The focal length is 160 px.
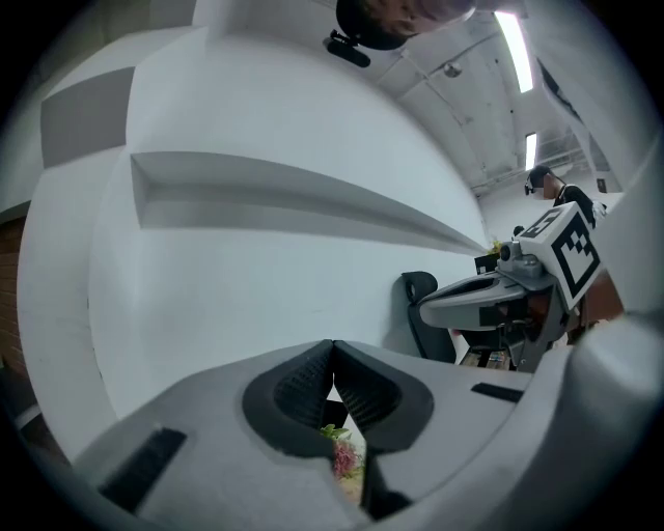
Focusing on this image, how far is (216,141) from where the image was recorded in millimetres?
294

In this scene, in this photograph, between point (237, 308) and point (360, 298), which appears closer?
point (237, 308)

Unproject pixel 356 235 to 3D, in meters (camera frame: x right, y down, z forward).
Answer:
(0.110, -0.128, 0.713)

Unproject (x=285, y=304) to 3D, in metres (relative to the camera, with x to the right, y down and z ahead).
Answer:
(-0.156, 0.138, 0.504)

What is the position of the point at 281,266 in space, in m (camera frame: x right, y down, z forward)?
(-0.173, 0.009, 0.517)

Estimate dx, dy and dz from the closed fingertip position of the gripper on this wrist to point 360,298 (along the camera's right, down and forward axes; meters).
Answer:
(0.114, 0.099, 0.560)

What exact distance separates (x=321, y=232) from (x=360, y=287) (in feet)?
0.959

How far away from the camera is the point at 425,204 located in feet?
2.666

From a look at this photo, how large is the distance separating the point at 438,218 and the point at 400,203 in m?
0.418

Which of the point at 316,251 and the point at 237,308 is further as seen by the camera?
the point at 316,251

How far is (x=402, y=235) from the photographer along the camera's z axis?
2.997ft

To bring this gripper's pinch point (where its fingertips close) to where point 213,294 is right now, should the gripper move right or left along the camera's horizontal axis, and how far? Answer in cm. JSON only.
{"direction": "left", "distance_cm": 36.0}

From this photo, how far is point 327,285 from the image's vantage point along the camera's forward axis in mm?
597

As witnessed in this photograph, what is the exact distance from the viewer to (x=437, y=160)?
116.8cm

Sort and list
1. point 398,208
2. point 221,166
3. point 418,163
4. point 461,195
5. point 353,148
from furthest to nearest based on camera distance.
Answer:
point 461,195 → point 418,163 → point 398,208 → point 353,148 → point 221,166

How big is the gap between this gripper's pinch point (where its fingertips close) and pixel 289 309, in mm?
438

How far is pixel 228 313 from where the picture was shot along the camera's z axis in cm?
40.8

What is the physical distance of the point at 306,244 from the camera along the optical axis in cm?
57.7

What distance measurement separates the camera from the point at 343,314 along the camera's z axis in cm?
61.3

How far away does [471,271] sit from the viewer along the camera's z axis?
69.23 inches

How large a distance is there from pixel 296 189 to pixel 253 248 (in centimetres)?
26.2

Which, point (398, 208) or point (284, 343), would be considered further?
point (398, 208)

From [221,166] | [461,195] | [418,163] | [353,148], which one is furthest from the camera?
[461,195]

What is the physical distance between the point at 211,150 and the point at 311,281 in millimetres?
508

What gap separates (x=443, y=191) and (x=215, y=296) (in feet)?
5.132

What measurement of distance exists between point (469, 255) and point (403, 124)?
1.882 metres

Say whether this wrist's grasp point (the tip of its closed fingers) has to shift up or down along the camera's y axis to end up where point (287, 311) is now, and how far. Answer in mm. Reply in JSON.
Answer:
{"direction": "down", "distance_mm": 109}
